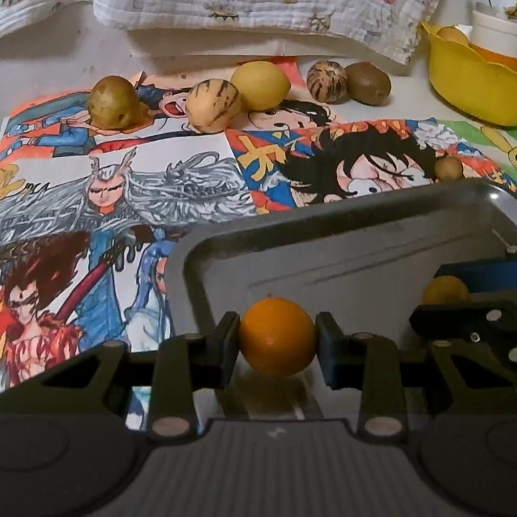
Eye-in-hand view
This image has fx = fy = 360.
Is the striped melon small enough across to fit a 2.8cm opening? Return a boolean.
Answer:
false
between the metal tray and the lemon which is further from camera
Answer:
the lemon
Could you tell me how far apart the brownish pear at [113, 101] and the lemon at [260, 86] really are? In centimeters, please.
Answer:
14.8cm
